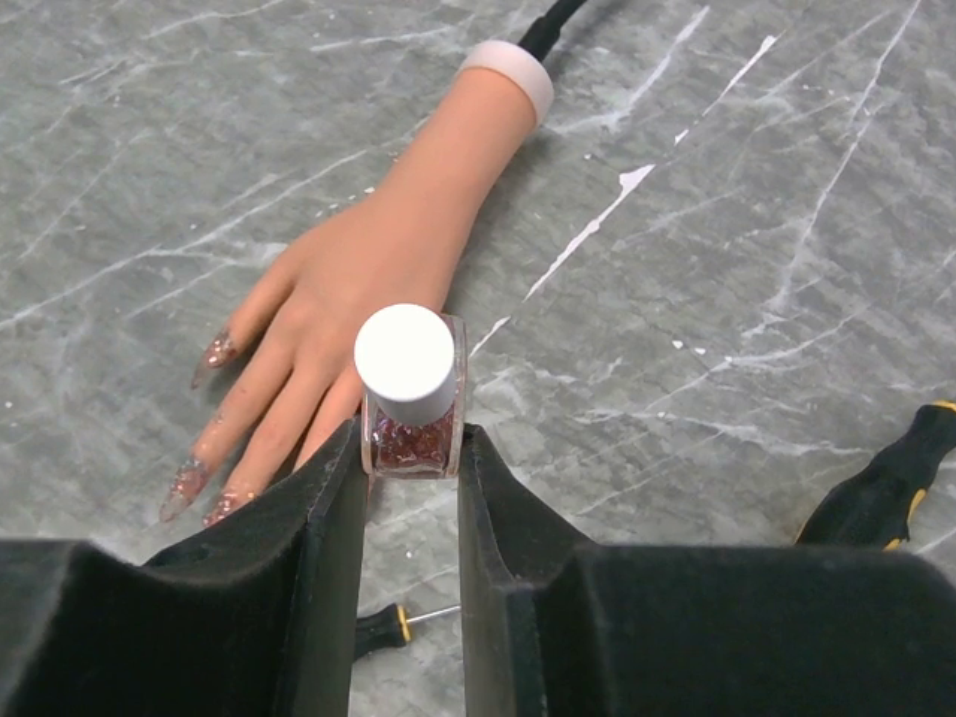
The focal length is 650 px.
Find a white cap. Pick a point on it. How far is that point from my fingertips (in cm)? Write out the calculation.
Where the fingertips would meet: pixel (413, 437), depth ≈ 14.9 cm
White cap: pixel (402, 351), depth ≈ 10.0 cm
Forward = object depth - fingertip depth = 10.0 - 14.9 = -4.9 cm
Right of the fingertips ≈ 0.0 cm
Down from the fingertips ≈ -1.9 cm
Distance = √(forward² + right² + down²) = √((-4.9)² + 0.0² + (-1.9)²) = 5.3 cm
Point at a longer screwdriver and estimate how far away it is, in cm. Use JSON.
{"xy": [864, 511], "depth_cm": 25.2}
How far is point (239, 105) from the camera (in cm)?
36.4
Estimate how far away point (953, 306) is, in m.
0.304
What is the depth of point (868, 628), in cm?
3.0
